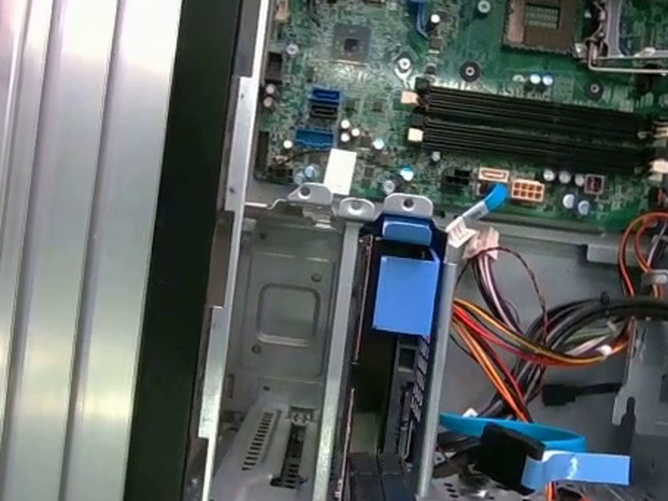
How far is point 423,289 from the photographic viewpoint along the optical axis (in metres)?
0.204

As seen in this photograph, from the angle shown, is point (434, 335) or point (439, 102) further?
point (439, 102)

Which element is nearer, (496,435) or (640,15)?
(496,435)

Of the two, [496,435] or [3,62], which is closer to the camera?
[496,435]

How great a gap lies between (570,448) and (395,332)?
67 mm

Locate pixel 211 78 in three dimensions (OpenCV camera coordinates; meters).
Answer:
(-0.040, -0.055, 0.188)

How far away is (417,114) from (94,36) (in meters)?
0.206

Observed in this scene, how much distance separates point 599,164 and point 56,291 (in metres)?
0.338

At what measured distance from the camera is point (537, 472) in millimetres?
147

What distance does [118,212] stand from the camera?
0.364m

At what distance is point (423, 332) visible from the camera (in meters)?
0.204

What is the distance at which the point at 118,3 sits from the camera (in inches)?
14.24

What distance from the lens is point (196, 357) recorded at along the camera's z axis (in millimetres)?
188

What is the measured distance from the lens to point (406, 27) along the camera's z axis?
342 mm

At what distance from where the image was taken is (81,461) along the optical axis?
366mm

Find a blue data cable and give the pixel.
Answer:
(531, 456)

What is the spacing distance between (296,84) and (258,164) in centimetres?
5.2

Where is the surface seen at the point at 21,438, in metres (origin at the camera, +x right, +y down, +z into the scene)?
(-0.197, 0.118, 0.365)
